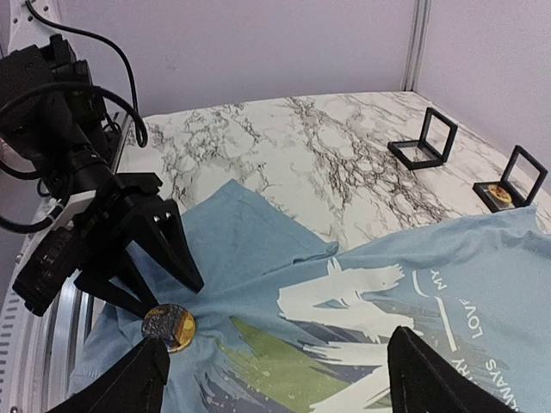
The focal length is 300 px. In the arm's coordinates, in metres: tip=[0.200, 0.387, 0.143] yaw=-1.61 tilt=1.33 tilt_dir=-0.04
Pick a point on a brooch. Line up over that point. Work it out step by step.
Brooch: pixel (169, 326)
Spot straight below the gripper: below the image
Error right in the image ≈ -0.079 m
Error up in the image ≈ 0.063 m
Image right, in the arm's axes = (cos(yaw), sin(yaw)) = (cos(-1.61), sin(-1.61)) = (-0.039, -0.999)
Image up, in the arm's axes = (-sin(yaw), cos(yaw)) = (0.999, -0.039)
Move = error right * image right + error up * image up = -0.079 * (-0.039, -0.999) + 0.063 * (0.999, -0.039) = (0.066, 0.076) m
Target = tip + move = (0.200, 0.387) + (0.066, 0.076) = (0.266, 0.463) m
Distance to move = sqrt(0.066^2 + 0.076^2) = 0.101 m
Lined up before moving (within 0.02 m)? 0.101 >= 0.02, so no
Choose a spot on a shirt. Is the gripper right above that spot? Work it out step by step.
Shirt: pixel (482, 267)
Spot straight below the gripper: below the image
Error right in the image ≈ 0.241 m
Error up in the image ≈ 0.120 m
Image right, in the arm's axes = (cos(yaw), sin(yaw)) = (cos(-1.61), sin(-1.61)) = (-0.039, -0.999)
Image up, in the arm's axes = (-sin(yaw), cos(yaw)) = (0.999, -0.039)
Move = error right * image right + error up * image up = 0.241 * (-0.039, -0.999) + 0.120 * (0.999, -0.039) = (0.110, -0.245) m
Target = tip + move = (0.200, 0.387) + (0.110, -0.245) = (0.310, 0.142) m
Distance to move = sqrt(0.110^2 + (-0.245)^2) = 0.269 m
Lined up (within 0.02 m)? 0.269 >= 0.02, so no
